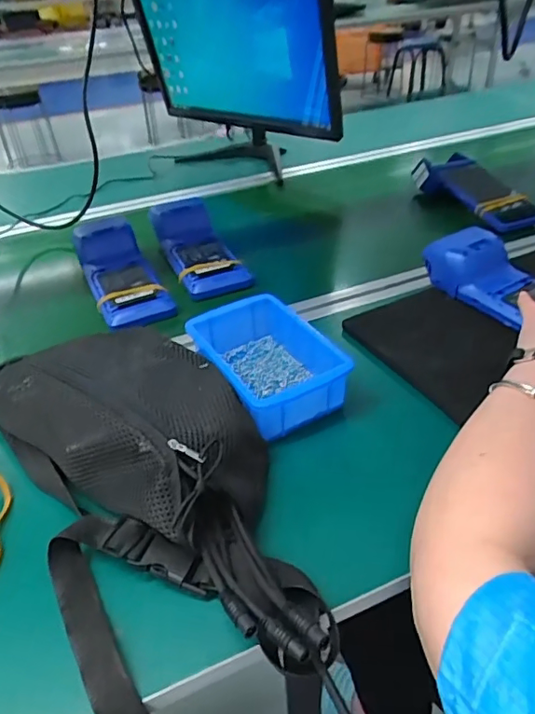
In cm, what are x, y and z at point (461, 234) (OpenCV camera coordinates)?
(21.4, -13.5, 58.6)

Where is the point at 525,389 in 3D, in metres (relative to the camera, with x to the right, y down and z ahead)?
(0.190, 0.024, 0.392)

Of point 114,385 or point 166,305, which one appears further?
point 166,305

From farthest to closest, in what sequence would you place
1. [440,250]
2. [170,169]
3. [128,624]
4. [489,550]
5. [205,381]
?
[170,169], [440,250], [205,381], [128,624], [489,550]

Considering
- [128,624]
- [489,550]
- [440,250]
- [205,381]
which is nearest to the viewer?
[489,550]

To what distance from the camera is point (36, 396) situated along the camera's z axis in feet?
1.37

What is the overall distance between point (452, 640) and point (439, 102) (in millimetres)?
1307

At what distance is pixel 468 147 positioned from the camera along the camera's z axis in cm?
112.0

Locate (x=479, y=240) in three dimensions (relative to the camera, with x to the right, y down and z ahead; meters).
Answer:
(0.234, -0.129, 0.588)

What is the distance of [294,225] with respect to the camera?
0.85 meters

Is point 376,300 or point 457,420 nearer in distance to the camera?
point 457,420

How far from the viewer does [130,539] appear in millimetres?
362

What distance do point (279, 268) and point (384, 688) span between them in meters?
0.61

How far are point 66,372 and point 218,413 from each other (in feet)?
0.40

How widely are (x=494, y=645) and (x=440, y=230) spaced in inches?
29.32

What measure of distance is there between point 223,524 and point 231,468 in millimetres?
40

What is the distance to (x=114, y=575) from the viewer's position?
36.2 centimetres

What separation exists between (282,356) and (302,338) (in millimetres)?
35

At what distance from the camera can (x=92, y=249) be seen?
0.69 metres

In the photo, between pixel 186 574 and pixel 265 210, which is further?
pixel 265 210

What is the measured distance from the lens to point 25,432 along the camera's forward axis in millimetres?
423

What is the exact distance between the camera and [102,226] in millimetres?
700

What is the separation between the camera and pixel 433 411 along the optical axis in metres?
0.47
